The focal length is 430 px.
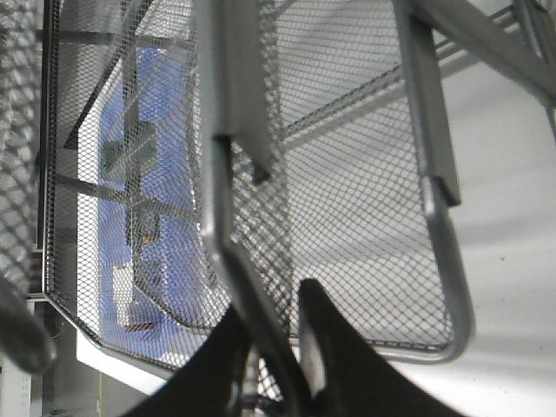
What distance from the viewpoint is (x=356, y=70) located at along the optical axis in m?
0.224

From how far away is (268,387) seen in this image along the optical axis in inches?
3.54

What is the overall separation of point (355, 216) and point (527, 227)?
0.080 m

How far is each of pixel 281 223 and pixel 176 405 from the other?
40 mm

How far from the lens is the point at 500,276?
6.61 inches

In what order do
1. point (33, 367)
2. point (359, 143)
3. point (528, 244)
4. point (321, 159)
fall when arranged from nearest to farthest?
1. point (33, 367)
2. point (528, 244)
3. point (359, 143)
4. point (321, 159)

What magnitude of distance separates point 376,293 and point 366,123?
0.086m

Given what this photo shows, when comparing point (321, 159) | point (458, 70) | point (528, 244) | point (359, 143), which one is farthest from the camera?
point (321, 159)

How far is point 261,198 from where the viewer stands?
0.081 meters

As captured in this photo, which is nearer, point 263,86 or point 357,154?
point 263,86

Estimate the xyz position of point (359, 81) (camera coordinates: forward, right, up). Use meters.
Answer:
(0.223, 0.044, 0.061)

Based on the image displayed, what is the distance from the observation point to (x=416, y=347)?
147 millimetres

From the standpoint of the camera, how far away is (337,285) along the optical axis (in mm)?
239

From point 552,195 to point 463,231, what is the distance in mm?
37

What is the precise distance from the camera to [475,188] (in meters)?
0.178

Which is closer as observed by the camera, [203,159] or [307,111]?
[203,159]

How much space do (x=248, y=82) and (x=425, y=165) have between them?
0.057 metres

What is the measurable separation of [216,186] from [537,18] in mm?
133

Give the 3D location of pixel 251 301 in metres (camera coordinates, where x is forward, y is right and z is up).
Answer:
(0.072, -0.004, -0.017)

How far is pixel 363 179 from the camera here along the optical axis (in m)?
0.217

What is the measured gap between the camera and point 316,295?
10.2 centimetres

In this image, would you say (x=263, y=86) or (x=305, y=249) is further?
(x=305, y=249)

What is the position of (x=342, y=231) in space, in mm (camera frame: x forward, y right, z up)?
(229, 36, -18)
